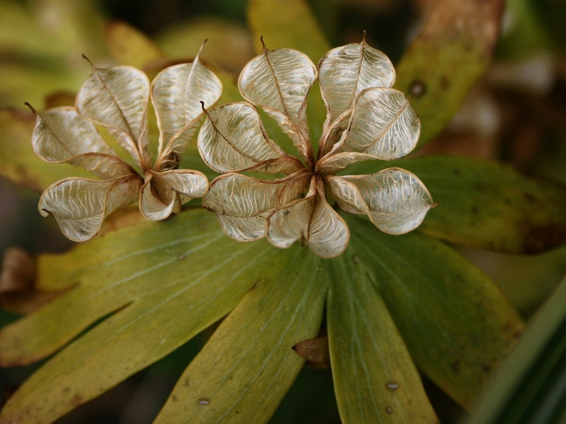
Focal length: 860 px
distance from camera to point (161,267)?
0.11 m
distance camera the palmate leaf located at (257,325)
0.11 m
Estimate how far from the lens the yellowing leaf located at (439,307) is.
0.11 m
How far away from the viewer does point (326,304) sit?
0.11 m
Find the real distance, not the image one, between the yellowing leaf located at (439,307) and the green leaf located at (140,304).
0.04 m
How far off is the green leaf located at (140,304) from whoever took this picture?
0.11 m
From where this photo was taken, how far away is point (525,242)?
0.11 m
